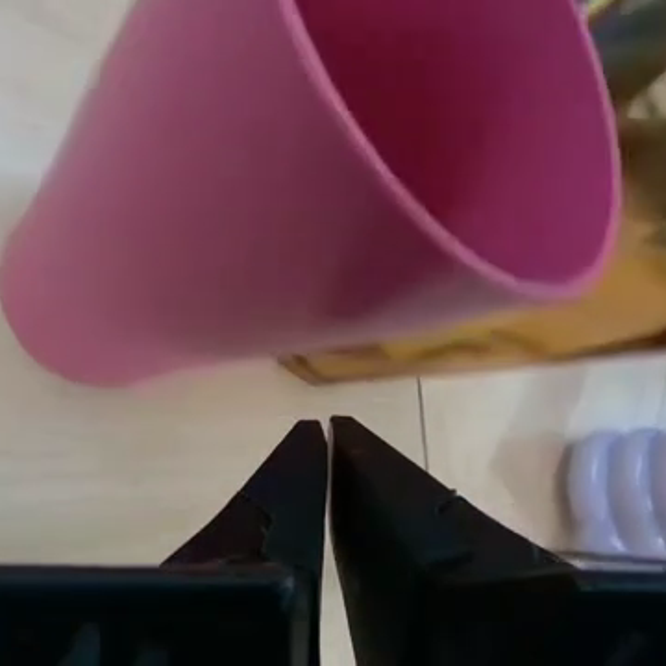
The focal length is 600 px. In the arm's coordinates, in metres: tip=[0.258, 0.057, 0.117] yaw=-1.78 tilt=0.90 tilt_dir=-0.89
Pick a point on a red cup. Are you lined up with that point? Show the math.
Red cup: at (341, 185)
Where the gripper would land if lowered straight down: (124, 473)
Offset right in the image ≈ -0.030 m, after correcting for the viewing angle (in raw pixels, the point is right of the landing spot)
Offset up in the image ≈ 0.023 m
Image right, in the arm's axes = (cos(yaw), sin(yaw)) = (cos(-1.78), sin(-1.78)) = (-0.208, -0.978)
Image up, in the arm's axes = (-sin(yaw), cos(yaw)) = (0.978, -0.208)
Move = offset right × image right + offset up × image up = -0.030 × (-0.208, -0.978) + 0.023 × (0.978, -0.208) = (0.029, 0.025) m
Goal = tip + move = (0.258, 0.057) + (0.029, 0.025) = (0.287, 0.082) m
Distance to move = √(0.029² + 0.025²) = 0.038 m
Lined up (within 0.02 m)? 0.038 ≥ 0.02, so no
